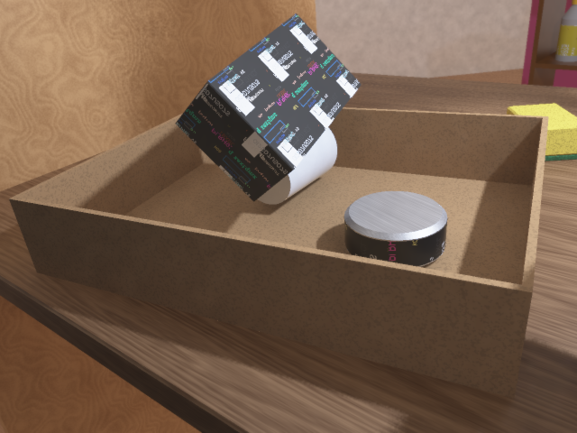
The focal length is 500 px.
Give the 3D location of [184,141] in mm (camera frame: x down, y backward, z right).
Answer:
(-93, -618, -128)

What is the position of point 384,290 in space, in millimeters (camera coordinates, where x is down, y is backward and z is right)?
(44, -296, 56)

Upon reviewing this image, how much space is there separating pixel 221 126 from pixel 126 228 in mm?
109

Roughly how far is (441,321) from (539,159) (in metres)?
0.192

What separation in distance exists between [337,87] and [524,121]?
188 millimetres

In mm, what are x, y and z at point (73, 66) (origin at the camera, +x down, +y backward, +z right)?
(-204, -681, -292)

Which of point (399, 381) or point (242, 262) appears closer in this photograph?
point (399, 381)

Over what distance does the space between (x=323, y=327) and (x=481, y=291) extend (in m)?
0.107

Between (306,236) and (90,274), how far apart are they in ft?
0.626

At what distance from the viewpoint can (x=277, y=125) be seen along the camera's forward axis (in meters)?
0.408

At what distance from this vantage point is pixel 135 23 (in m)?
0.741

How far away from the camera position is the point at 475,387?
11.77 inches

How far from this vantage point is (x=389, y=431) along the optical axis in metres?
0.278

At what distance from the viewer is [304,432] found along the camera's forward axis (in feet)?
0.924

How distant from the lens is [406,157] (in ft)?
1.861

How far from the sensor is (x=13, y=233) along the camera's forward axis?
53.3 cm

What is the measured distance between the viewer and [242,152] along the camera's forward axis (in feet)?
1.347

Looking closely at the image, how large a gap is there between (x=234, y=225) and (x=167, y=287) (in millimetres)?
130

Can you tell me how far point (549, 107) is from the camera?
62.4 cm
